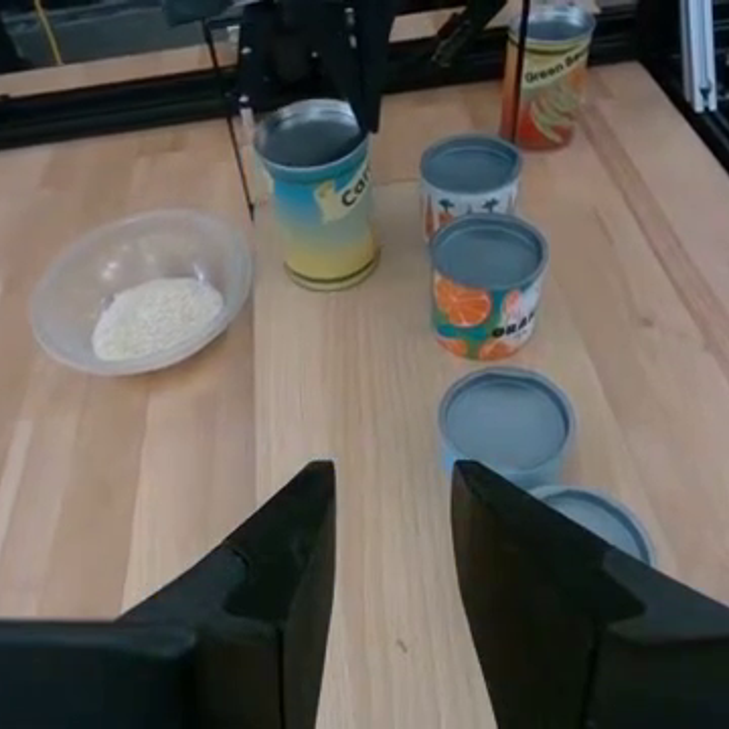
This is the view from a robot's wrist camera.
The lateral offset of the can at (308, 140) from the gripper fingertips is 0.024 meters to the left.
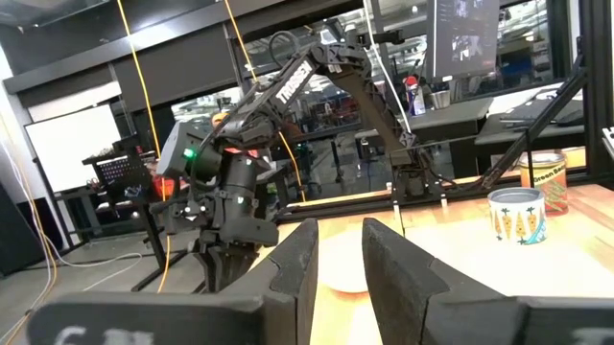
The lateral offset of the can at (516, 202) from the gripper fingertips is 0.256 meters to the right.
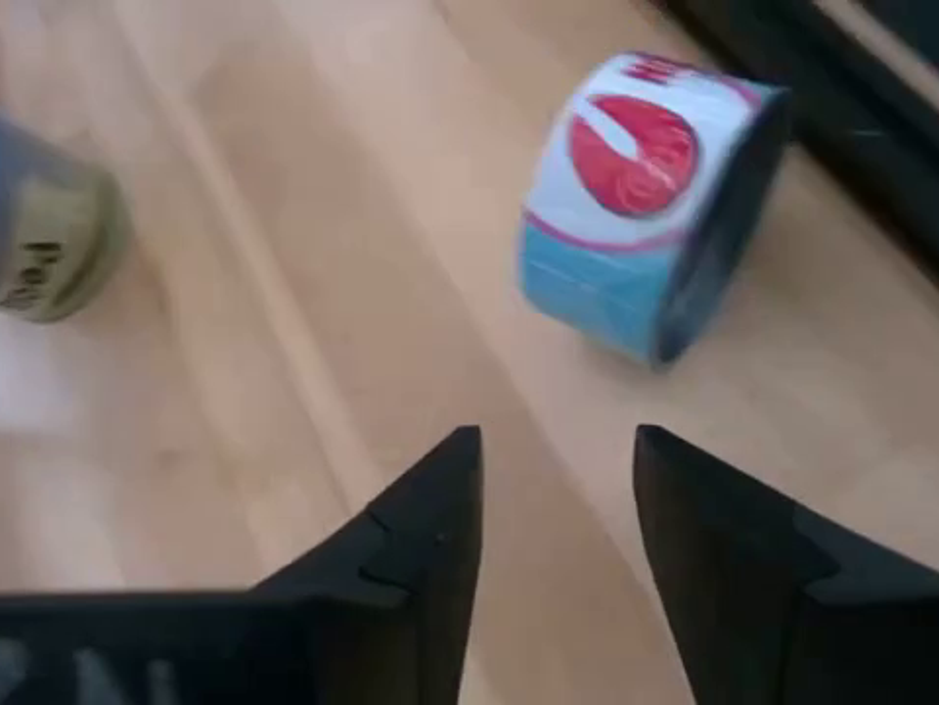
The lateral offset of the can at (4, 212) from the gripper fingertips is 0.174 meters to the left.
